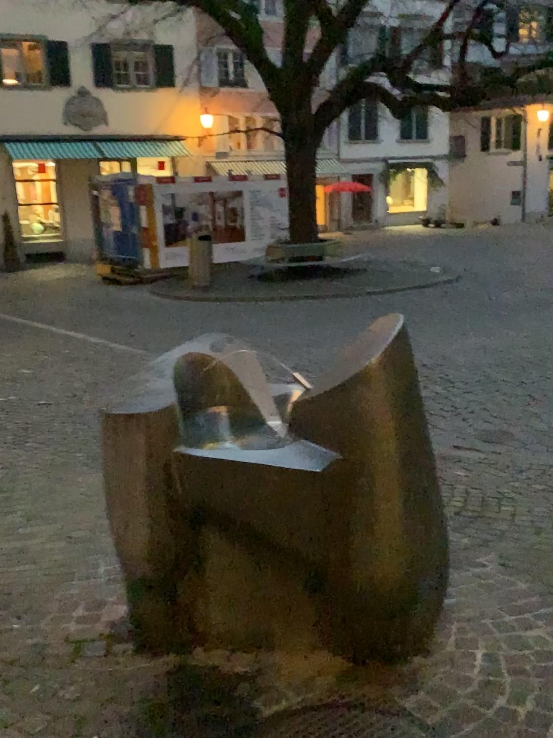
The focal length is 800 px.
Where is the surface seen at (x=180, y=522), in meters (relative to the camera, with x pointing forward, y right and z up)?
(2.78, -0.33, -0.53)

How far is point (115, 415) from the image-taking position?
2716 millimetres

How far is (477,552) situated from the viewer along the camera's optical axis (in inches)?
147

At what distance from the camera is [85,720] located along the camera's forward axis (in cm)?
243

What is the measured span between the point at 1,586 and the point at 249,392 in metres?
1.37

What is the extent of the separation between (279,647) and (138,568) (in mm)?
570

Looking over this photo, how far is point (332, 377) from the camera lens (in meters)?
2.69

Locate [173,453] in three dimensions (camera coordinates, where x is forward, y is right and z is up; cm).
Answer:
(271, -35, -29)

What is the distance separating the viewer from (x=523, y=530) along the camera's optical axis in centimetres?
403

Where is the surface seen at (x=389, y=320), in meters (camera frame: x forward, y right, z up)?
(2.58, 0.37, 0.16)

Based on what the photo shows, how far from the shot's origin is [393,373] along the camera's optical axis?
260cm

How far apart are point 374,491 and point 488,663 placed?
2.60ft

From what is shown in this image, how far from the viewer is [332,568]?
261 cm

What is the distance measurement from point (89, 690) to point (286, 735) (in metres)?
0.67

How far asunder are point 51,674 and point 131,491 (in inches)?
26.0

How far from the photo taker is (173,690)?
8.61ft

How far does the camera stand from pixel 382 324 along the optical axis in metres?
2.58
